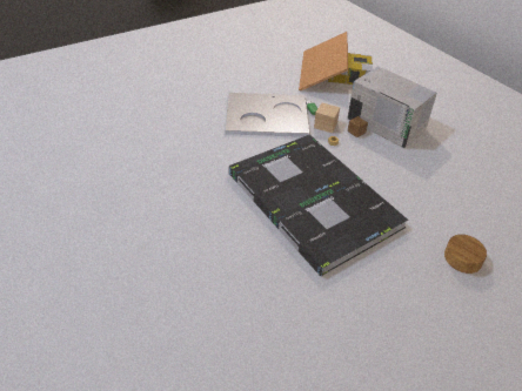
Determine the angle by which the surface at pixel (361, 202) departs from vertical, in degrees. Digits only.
90
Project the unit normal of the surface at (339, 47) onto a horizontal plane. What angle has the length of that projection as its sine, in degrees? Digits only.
34
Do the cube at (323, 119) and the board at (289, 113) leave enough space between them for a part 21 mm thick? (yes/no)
No
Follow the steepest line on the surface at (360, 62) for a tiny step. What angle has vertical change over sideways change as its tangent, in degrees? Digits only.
0
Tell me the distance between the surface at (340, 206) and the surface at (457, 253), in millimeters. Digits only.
170
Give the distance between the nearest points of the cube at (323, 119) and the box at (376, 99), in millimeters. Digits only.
24
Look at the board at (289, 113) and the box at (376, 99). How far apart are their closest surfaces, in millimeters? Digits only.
74
